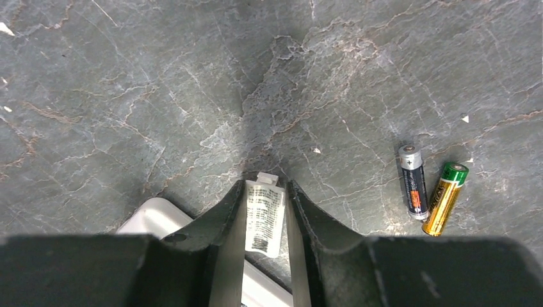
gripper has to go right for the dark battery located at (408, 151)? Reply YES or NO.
YES.
